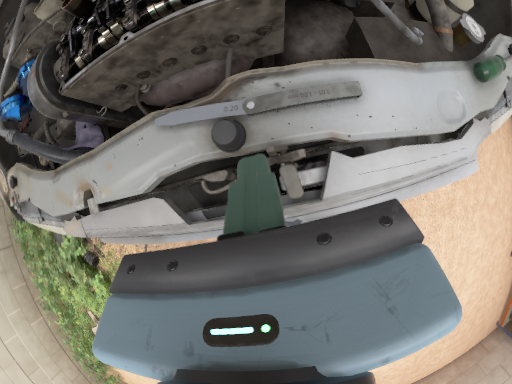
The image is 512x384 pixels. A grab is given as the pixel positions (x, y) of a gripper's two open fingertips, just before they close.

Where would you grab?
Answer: [[215, 158], [245, 113]]

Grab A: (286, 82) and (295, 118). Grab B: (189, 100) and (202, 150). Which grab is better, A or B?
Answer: A

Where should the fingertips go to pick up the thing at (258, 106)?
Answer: [[251, 88], [258, 127]]

